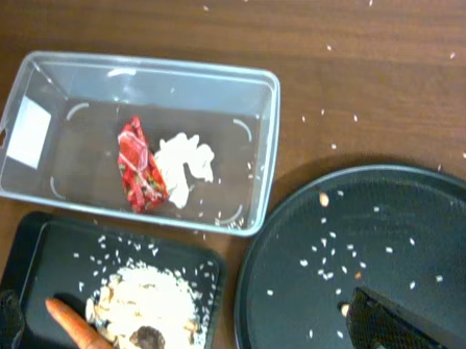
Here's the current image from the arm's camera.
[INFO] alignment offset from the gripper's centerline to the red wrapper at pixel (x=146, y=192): 2.1 in left, then 5.2 in down
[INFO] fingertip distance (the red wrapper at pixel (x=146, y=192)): 14.3 in
